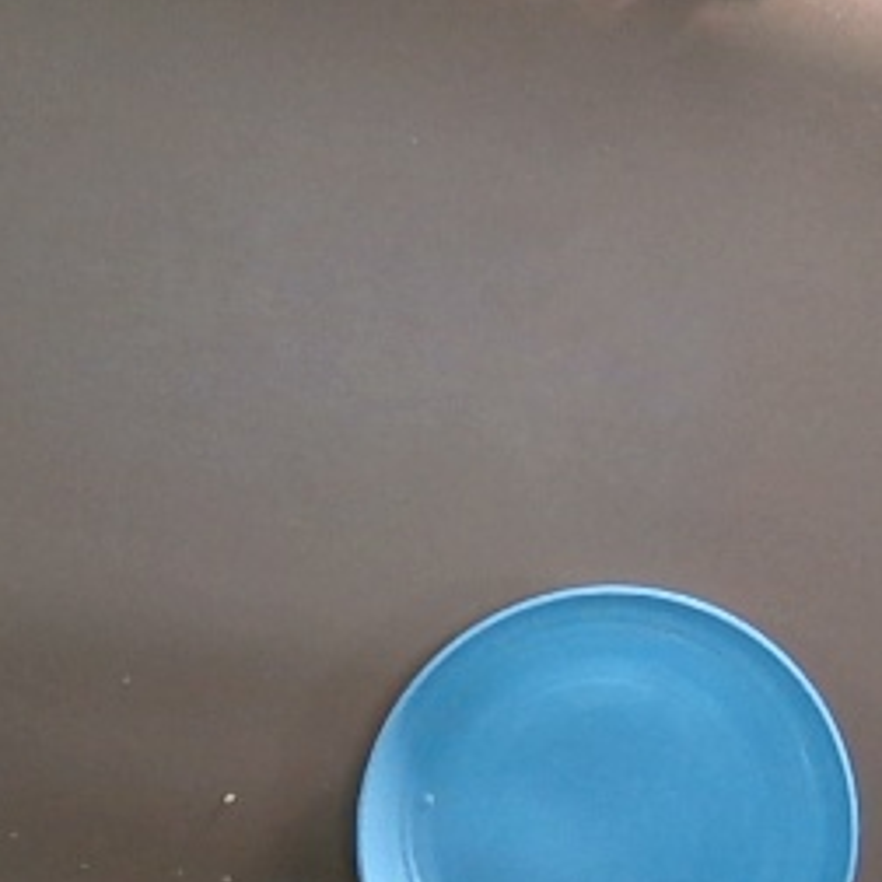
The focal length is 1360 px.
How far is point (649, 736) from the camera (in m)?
0.55
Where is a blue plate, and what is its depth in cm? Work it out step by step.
Pixel: (610, 785)
Edge pixels: (358, 833), (855, 833)
Span in the image = 855 - 358 = 497 px
True span ≈ 19.9 cm
Depth = focal length × true span / span in the image = 1360 × 19.9 / 497 = 54.5 cm
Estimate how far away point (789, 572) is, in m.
0.56
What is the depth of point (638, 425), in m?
0.55
